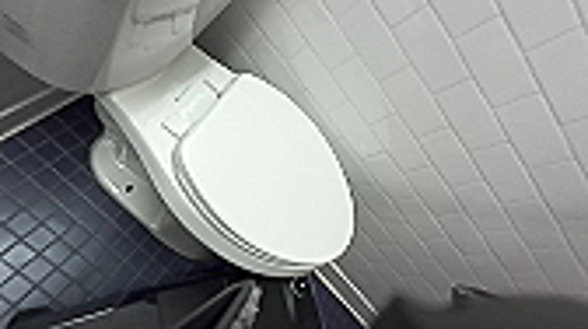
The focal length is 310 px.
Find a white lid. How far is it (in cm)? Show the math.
Pixel: (257, 159)
Endpoints: (207, 116), (340, 249)
Apparent size = √((340 − 207)² + (249 − 116)²) = 188 px
Physical size ≈ 40.6 cm
Distance = focal length × physical size / apparent size = 310 × 40.6 / 188 = 66.9 cm
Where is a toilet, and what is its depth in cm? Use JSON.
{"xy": [215, 162], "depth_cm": 55.8}
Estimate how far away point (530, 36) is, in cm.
48.4
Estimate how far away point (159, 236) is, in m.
0.919
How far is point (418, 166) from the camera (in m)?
0.735
